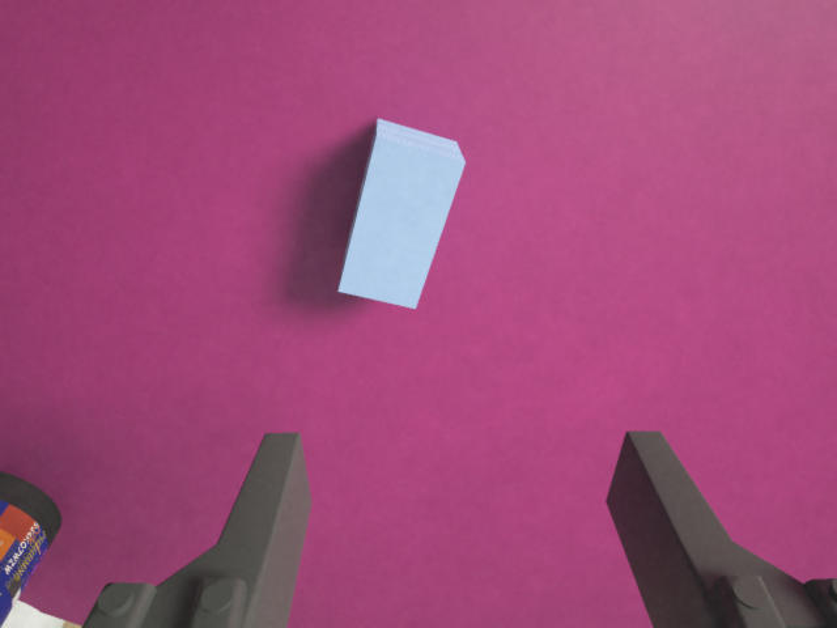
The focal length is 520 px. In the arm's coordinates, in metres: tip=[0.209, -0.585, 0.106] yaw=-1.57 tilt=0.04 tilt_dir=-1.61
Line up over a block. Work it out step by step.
Block: at (399, 213)
Spot straight below the gripper: (426, 242)
Gap right in the image ≈ -0.012 m
Gap up in the image ≈ 0.023 m
Image right, in the arm's axes = (cos(yaw), sin(yaw)) = (cos(-1.57), sin(-1.57)) = (0.001, -1.000)
Image up, in the arm's axes = (-sin(yaw), cos(yaw)) = (1.000, 0.001)
Move = gap right * image right + gap up * image up = -0.012 * (0.001, -1.000) + 0.023 * (1.000, 0.001) = (0.023, 0.012) m
Goal = tip + move = (0.209, -0.585) + (0.023, 0.012) = (0.232, -0.573) m
Length of the move = sqrt(0.023^2 + 0.012^2) = 0.026 m
Lined up already (within 0.02 m)? 0.026 >= 0.02, so no
